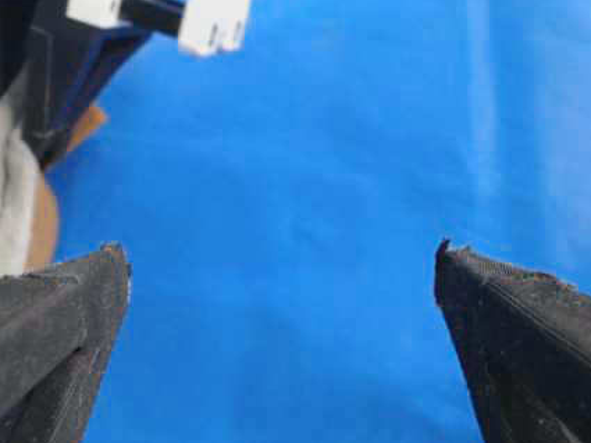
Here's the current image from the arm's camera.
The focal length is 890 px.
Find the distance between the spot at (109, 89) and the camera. around 39.1 cm
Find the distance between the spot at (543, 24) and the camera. around 43.0 cm
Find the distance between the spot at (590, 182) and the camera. around 37.9 cm
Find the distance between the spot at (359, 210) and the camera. around 36.4 cm
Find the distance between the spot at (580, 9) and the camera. around 43.7 cm
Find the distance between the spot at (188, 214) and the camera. around 35.8 cm
